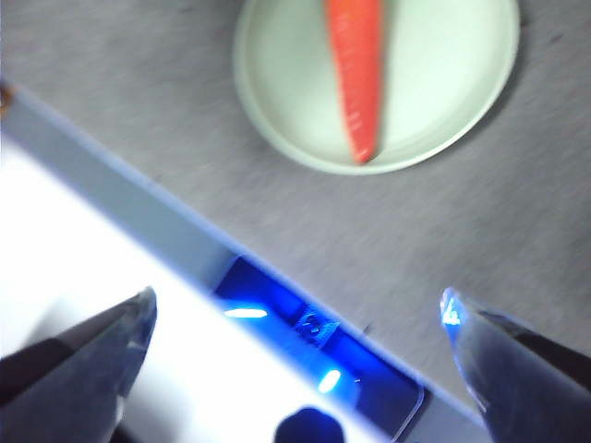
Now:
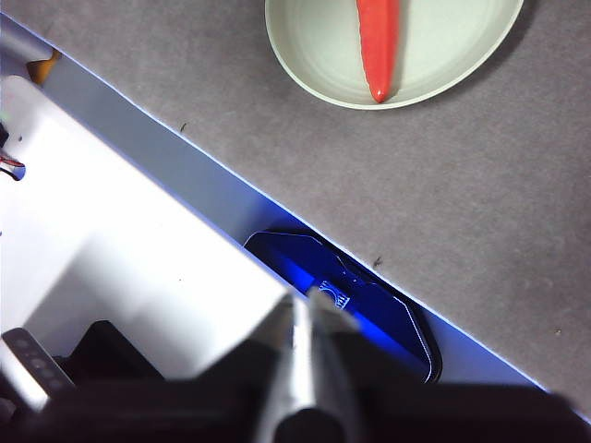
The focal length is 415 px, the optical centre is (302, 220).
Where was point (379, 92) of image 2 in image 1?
[363, 151]
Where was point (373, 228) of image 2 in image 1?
[361, 295]
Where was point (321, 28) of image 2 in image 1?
[301, 78]
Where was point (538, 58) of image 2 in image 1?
[530, 117]
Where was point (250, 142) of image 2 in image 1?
[228, 198]
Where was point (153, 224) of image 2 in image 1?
[123, 286]
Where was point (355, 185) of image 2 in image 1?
[340, 248]
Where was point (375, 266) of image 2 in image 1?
[366, 333]
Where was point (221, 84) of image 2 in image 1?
[195, 135]
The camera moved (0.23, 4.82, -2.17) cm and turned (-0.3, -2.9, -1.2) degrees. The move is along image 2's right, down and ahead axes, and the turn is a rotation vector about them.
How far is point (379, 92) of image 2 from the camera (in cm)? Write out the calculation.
Same point in image 1: (363, 151)
Lens distortion: small
Corrected for the turn = (363, 151) rotated by (0.3, 2.9, 1.2) degrees = (386, 150)
Shift in y = 150 - 92 = 58 px
Pixels from centre = 150 - 220 = -70 px
Depth = (focal length × move down - pixels from centre × move ahead) / shift = (415 × 4.82 - (-70) × (-2.17)) / 58 = (2000.3 - 151.9) / 58 = 1848.4 / 58 = 31.9 cm
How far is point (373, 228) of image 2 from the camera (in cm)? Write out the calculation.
Same point in image 1: (361, 295)
Lens distortion: small
Corrected for the turn = (361, 295) rotated by (0.3, 2.9, 1.2) degrees = (381, 295)
Shift in y = 295 - 228 = 67 px
Pixels from centre = 295 - 220 = 75 px
Depth = (focal length × move down - pixels from centre × move ahead) / shift = (415 × 4.82 - 75 × (-2.17)) / 67 = (2000.3 - (-162.75)) / 67 = 2163.05 / 67 = 32.3 cm
